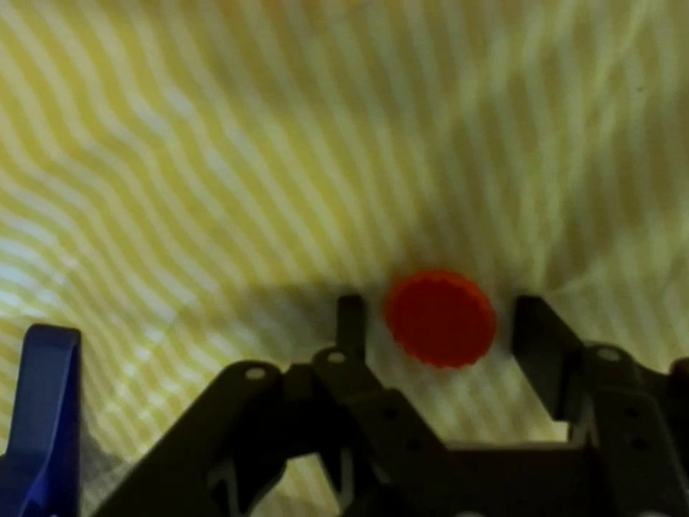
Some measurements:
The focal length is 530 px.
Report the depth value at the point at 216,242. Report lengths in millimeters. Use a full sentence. The camera is separated from the point at 216,242 by 145 millimeters.
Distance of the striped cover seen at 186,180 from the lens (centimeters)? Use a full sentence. From where the picture was taken, the striped cover seen at 186,180 is about 13.7 centimeters away.
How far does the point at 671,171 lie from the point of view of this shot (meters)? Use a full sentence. In camera coordinates, the point at 671,171 has a depth of 0.132 meters.
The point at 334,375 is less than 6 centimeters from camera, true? No
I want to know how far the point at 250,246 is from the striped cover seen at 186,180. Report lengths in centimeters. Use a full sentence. The point at 250,246 and the striped cover seen at 186,180 are 2.4 centimeters apart.
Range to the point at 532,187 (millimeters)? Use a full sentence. The z-distance from the camera to the point at 532,187 is 136 millimeters.
